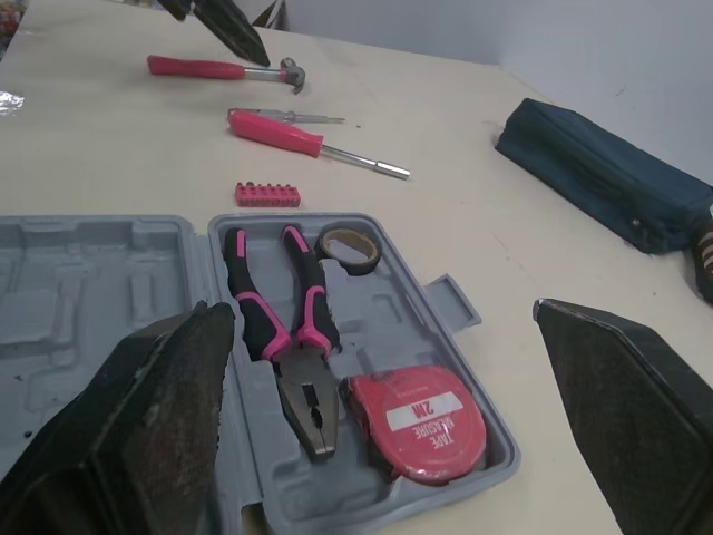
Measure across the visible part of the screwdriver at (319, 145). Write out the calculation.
Physical size ≈ 16.9 cm
Edges: (230, 120), (409, 171)
Size in pixels = √((409 − 230)² + (171 − 120)²) = 186 px
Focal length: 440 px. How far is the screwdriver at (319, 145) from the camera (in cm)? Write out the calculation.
Distance from the camera = focal length × physical size / size in pixels = 440 × 16.9 / 186 = 40.0 cm
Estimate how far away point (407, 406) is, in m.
0.20
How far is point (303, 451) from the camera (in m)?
0.18
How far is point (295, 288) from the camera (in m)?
0.26
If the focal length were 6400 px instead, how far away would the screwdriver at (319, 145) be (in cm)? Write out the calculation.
Distance from the camera = focal length × physical size / size in pixels = 6400 × 16.9 / 186 = 581.5 cm
